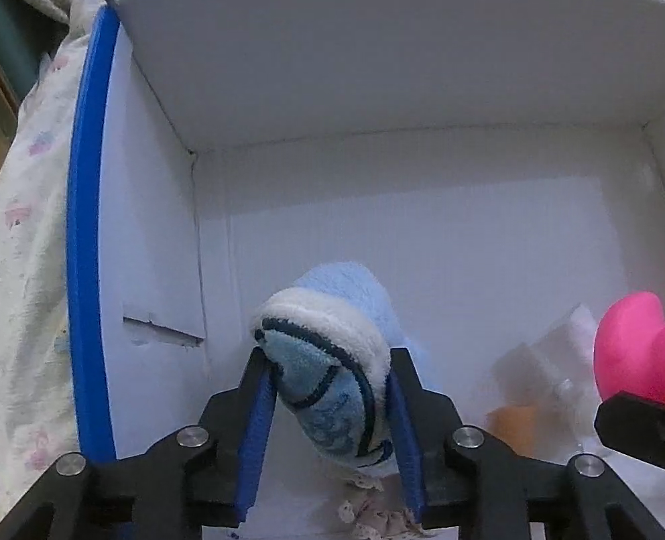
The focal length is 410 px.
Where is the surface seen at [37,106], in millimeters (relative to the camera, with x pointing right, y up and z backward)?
(-269, 145, -283)

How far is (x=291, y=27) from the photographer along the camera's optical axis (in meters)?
0.142

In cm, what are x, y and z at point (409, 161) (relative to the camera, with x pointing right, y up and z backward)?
(4.4, 6.1, -22.7)

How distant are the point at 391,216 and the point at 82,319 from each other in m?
0.166

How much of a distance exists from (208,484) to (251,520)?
0.458ft

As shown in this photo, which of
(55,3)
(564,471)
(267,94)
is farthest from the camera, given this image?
(55,3)

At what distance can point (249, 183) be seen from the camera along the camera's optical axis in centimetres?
22.2

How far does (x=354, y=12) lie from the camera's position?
0.138 meters

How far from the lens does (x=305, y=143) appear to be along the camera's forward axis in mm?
228

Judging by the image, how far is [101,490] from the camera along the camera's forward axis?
6.5 cm

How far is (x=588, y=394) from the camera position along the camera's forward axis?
17.5 centimetres

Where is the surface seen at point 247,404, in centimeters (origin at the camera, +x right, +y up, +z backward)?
(-2.0, -3.2, -9.3)

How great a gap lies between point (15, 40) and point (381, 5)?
420mm

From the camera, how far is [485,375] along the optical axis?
0.200 m

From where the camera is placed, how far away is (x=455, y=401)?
0.197 m

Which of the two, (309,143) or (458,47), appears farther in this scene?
(309,143)

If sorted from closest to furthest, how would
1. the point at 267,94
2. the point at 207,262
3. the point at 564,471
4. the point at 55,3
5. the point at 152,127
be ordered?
the point at 564,471 → the point at 152,127 → the point at 267,94 → the point at 207,262 → the point at 55,3

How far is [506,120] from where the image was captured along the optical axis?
0.751 feet

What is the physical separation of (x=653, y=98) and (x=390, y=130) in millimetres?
195

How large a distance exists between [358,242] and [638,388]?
0.498ft

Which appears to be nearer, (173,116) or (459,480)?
(459,480)

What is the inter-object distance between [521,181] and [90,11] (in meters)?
0.449
